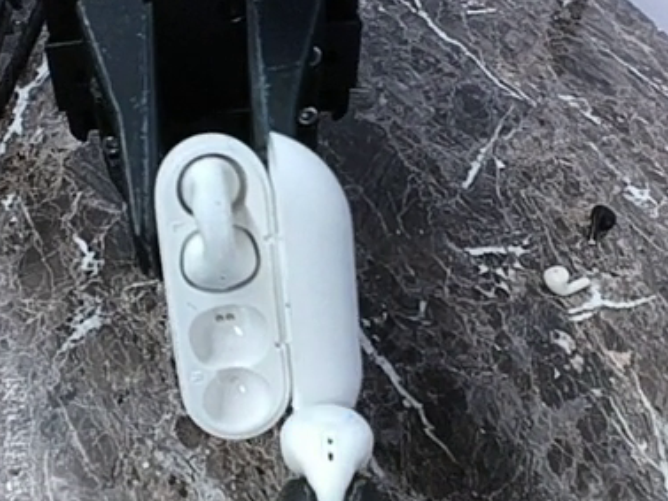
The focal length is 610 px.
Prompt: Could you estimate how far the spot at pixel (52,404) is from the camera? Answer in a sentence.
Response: Seen from the camera, the spot at pixel (52,404) lies at a depth of 259 mm.

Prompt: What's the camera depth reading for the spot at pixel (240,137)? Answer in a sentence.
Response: The spot at pixel (240,137) lies at roughly 191 mm from the camera.

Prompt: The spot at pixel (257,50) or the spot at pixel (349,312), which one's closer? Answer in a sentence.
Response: Between the spot at pixel (257,50) and the spot at pixel (349,312), the nearer to the camera turns out to be the spot at pixel (349,312).

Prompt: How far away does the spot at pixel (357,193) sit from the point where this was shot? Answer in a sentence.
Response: The spot at pixel (357,193) sits 374 mm from the camera.

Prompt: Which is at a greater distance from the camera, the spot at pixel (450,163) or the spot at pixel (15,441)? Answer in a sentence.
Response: Of the spot at pixel (450,163) and the spot at pixel (15,441), the more remote from the camera is the spot at pixel (450,163).

